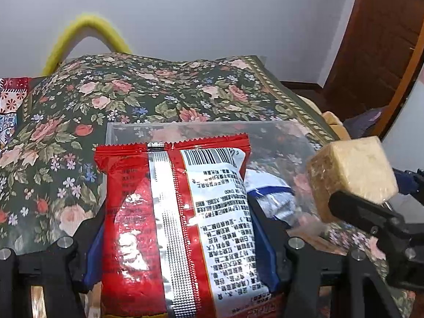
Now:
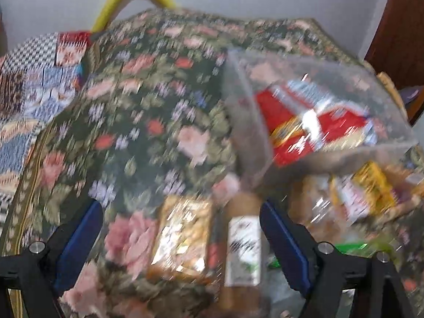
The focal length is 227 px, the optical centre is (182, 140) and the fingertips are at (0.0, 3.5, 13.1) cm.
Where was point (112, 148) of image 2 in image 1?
[5, 225]
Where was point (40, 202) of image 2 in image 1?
out of view
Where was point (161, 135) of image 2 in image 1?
[46, 214]
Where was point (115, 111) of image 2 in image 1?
[11, 187]
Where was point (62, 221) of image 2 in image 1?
out of view
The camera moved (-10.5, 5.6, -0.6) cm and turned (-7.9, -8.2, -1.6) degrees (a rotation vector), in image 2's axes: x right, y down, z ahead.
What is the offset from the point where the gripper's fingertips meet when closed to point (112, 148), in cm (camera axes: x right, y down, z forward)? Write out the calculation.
In image 1: (5, 225)
Lens distortion: too large to triangulate
Depth by eye ≈ 23.8 cm
Right of the camera ≈ -7.6 cm
Down from the camera ≈ 0.9 cm
From the fingertips = (right, down, depth) - fingertips = (-7.6, 0.9, 23.8) - (0.0, 3.5, 13.1) = (-7.6, -2.6, 10.7) cm
Is that point where the fingertips would close? no
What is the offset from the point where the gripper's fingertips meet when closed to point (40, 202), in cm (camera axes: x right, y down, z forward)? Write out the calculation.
In image 1: out of view, so can't triangulate
Depth by eye ≈ 22.6 cm
Right of the camera ≈ -17.1 cm
Down from the camera ≈ 7.4 cm
From the fingertips = (right, down, depth) - fingertips = (-17.1, 7.4, 22.6) - (0.0, 3.5, 13.1) = (-17.1, 3.9, 9.5) cm
Is that point where the fingertips would close? no
